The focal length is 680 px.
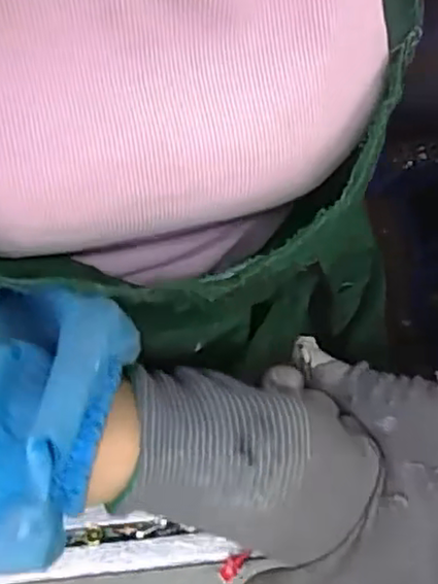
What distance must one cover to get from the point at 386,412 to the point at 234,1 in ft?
0.540

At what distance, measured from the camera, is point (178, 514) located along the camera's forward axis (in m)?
0.234

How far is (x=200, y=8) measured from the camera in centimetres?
20.4

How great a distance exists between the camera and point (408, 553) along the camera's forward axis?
24.3cm

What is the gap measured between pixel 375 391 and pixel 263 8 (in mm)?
156

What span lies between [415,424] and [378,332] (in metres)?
0.251

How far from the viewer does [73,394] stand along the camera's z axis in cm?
21.5

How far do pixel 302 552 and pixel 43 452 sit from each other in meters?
0.106

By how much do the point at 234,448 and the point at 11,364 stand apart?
8.3cm

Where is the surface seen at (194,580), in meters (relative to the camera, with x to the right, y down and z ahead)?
(-0.013, 0.156, 0.368)

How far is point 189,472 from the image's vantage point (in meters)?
0.227

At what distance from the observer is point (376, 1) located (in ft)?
0.731

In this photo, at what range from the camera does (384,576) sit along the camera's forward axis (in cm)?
24.3

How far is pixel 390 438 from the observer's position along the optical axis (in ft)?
0.869

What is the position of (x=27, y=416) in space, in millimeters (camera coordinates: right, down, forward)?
(-66, 43, 233)

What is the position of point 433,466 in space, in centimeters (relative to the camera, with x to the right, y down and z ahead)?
(7.9, 6.4, 25.1)

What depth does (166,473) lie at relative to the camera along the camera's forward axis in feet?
0.739
